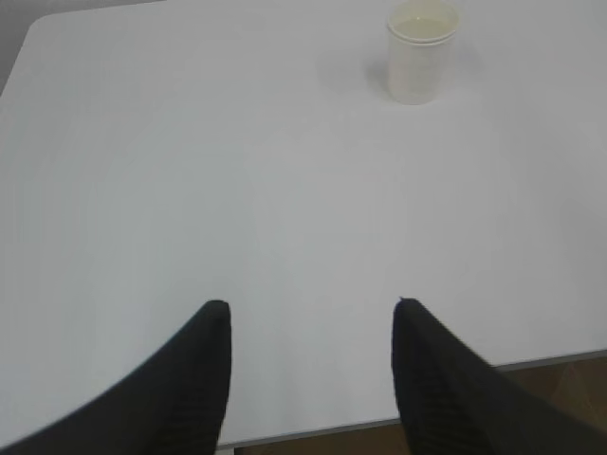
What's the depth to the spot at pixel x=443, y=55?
46.2 centimetres.
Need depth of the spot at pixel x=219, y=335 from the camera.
10.1 centimetres.
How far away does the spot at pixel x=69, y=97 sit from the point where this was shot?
53.9 centimetres.
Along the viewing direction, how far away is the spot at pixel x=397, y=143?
46.3 centimetres.
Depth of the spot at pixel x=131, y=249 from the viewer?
40.7 centimetres.
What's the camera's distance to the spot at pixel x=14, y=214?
43.9 centimetres.
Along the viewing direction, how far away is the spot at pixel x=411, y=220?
40.7 centimetres.
